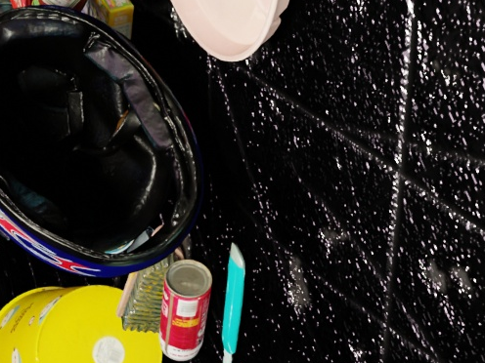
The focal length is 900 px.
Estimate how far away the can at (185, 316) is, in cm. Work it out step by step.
Opposite edges: (190, 259), (178, 361)
Actual size parallel to the image plane ≈ 11.9 cm
Size in the image = √((190 − 178)² + (361 − 259)²) = 103 px
Depth = focal length × actual size ÷ size in the image = 900 × 11.9 ÷ 103 = 104.0 cm
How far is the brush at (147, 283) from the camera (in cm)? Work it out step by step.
Opposite edges: (182, 245), (152, 332)
Actual size parallel to the image plane ≈ 11.2 cm
Size in the image = √((182 − 152)² + (332 − 245)²) = 92 px
Depth = focal length × actual size ÷ size in the image = 900 × 11.2 ÷ 92 = 109.6 cm
